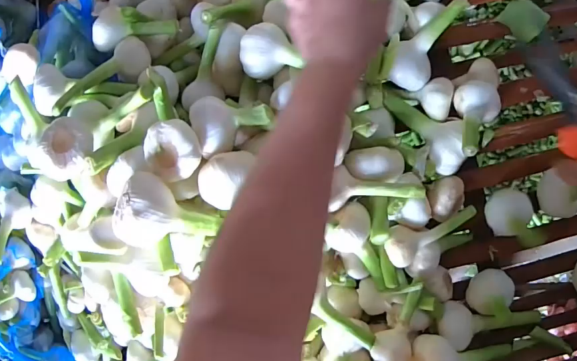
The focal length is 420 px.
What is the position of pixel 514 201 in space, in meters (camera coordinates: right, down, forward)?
(0.256, 0.024, 0.422)

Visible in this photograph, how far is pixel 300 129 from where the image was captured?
25.9 cm

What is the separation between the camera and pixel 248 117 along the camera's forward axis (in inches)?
15.18

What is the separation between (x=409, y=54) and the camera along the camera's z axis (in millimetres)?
417

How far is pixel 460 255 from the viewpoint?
45.9 cm

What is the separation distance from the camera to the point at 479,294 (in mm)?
430

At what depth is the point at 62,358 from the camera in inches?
24.85

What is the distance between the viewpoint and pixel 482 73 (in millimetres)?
407

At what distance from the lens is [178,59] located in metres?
0.50

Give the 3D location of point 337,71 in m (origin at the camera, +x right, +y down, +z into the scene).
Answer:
(0.030, -0.070, 0.261)

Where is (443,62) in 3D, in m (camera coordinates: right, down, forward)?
(0.185, -0.148, 0.469)

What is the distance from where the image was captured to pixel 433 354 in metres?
0.38
